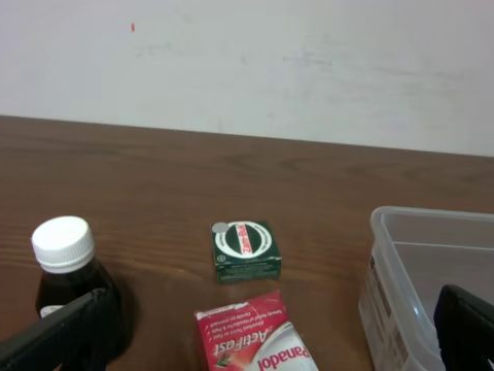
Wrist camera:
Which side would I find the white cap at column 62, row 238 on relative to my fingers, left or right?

left

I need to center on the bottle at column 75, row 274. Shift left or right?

left

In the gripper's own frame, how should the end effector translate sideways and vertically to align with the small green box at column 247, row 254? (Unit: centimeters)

2.0 centimeters left, 12.8 centimeters down

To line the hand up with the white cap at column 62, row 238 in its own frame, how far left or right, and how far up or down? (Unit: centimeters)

12.0 centimeters left, 4.1 centimeters down

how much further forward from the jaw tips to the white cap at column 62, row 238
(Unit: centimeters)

~9.0 centimeters

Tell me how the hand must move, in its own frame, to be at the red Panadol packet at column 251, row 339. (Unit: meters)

0.012 meters left, 0.127 meters down, 0.092 meters forward

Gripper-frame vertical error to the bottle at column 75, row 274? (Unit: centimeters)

6.5 centimeters down

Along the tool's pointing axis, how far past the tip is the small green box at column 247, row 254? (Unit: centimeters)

~18.9 centimeters

